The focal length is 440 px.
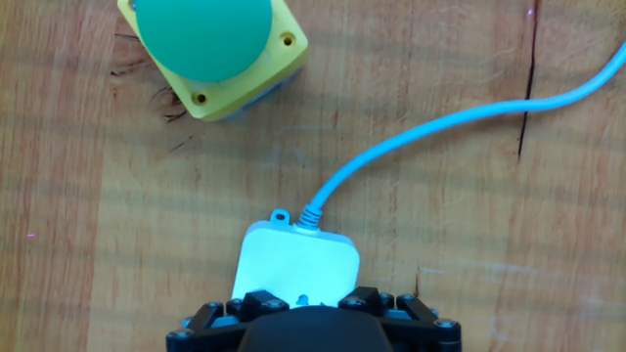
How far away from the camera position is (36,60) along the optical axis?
27.7 cm

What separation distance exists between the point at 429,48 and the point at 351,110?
6.6cm

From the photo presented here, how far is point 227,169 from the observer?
11.49 inches

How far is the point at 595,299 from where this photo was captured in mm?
317

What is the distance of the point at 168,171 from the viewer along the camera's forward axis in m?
0.289

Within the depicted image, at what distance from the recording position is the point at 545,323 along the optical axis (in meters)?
0.316

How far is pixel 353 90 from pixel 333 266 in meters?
0.116

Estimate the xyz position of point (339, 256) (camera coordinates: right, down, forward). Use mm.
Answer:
(14, 46, 273)

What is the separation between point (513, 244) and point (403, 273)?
0.260ft

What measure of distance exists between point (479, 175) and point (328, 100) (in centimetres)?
11.6

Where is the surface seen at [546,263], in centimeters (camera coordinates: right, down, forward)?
(16.1, 5.7, 31.2)

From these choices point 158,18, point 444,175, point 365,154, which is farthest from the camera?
point 444,175

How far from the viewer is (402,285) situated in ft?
1.006

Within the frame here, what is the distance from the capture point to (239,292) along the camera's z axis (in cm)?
27.0

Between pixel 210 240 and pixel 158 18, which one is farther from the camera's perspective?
pixel 210 240

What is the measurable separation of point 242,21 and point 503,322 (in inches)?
10.41

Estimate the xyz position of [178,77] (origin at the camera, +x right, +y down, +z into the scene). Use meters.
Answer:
(-0.069, -0.052, 0.220)

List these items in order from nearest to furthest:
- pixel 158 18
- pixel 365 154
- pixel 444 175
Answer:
pixel 158 18, pixel 365 154, pixel 444 175

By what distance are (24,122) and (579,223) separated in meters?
0.377

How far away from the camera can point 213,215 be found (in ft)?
0.964

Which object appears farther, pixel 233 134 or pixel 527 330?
pixel 527 330

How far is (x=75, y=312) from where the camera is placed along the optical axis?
0.966 feet

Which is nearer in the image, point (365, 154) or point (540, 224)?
point (365, 154)
